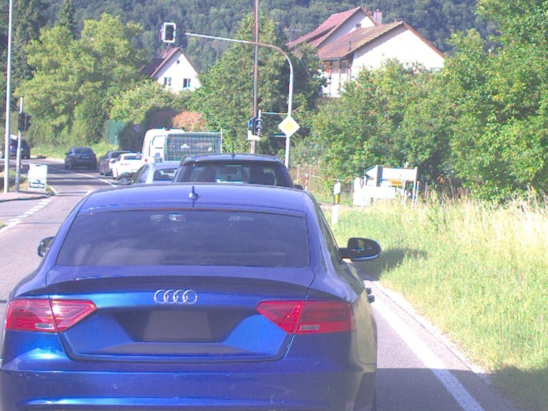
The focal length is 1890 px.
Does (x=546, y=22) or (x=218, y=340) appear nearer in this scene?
(x=218, y=340)

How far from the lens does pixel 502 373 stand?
1374 centimetres

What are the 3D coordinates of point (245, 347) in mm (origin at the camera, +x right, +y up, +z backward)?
(-122, -613, -8233)

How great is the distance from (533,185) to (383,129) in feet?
102

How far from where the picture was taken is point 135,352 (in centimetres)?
820

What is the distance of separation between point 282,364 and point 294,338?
0.49ft

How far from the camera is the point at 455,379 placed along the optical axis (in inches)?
523

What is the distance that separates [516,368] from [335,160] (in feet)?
204

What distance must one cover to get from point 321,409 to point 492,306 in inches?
372

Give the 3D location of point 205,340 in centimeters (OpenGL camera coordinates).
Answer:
(-30, -58, -823)

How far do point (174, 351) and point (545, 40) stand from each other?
2933 centimetres

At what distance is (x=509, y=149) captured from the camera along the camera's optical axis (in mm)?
36621

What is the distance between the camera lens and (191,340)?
8.21 metres

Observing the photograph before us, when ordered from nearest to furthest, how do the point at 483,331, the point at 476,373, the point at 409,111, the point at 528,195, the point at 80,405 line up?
the point at 80,405
the point at 476,373
the point at 483,331
the point at 528,195
the point at 409,111

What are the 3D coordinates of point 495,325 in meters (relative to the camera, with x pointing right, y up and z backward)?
(1.86, -1.00, -15.77)

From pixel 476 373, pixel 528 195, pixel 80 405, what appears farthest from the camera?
pixel 528 195

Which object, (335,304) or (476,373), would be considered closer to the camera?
(335,304)

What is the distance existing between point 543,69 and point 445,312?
56.9 feet

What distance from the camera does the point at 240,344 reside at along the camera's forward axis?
321 inches

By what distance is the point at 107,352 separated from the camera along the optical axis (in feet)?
26.6

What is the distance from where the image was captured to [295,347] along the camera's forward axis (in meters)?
7.97

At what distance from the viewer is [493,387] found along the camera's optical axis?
12.9 metres

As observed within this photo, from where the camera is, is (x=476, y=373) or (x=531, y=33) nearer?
(x=476, y=373)
